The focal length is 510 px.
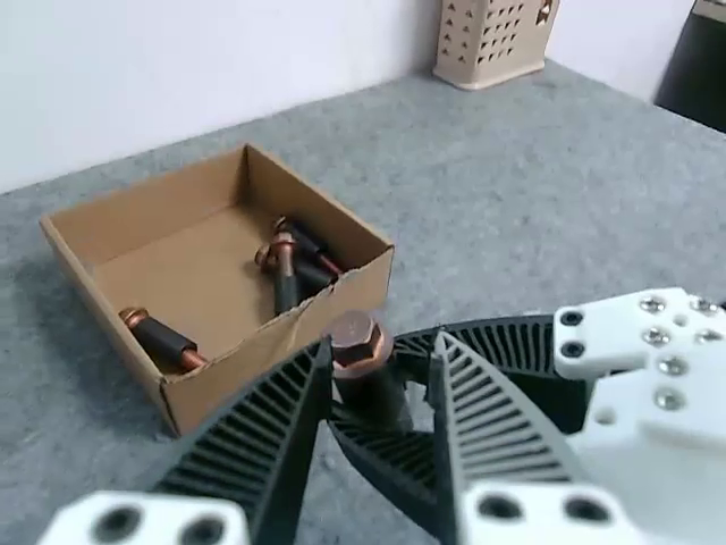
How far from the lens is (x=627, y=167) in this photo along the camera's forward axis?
1.526 ft

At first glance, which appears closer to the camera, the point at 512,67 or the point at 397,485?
the point at 397,485

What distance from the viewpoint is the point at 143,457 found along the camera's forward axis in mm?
259

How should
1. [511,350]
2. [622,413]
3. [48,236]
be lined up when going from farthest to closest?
[48,236], [511,350], [622,413]

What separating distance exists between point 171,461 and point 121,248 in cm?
30.6

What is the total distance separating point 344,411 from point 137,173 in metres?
0.369

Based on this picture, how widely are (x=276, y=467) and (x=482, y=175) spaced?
39.7 cm

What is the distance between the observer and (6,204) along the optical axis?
39.9cm

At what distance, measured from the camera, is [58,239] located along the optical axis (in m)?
0.298

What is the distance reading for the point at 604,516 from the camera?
7.2 cm

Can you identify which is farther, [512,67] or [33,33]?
[512,67]

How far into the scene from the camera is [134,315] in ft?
0.984

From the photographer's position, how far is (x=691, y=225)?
40.9 cm

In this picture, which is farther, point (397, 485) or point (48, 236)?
point (48, 236)

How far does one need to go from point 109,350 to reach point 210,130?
273 millimetres

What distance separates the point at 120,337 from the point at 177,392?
4.1 cm

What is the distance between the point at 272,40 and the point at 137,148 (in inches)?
6.47

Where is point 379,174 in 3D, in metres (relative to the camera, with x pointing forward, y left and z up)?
(0.444, -0.014, 0.085)

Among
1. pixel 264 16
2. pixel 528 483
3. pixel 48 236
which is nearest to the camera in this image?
pixel 528 483

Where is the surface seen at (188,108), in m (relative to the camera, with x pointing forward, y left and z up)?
(0.480, 0.164, 0.153)

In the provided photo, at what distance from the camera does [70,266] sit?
0.931ft

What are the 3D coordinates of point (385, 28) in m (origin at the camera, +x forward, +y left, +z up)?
(0.578, -0.024, 0.274)

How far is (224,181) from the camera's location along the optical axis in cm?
39.0
